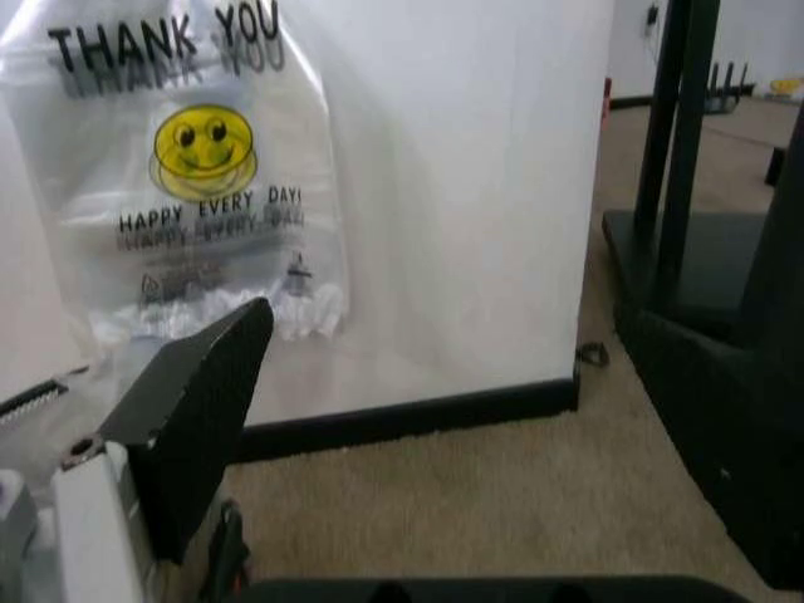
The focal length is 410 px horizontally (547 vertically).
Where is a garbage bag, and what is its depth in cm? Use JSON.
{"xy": [177, 175], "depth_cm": 45.9}
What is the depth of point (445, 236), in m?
0.560
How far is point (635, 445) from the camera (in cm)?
62.1
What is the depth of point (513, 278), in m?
0.592
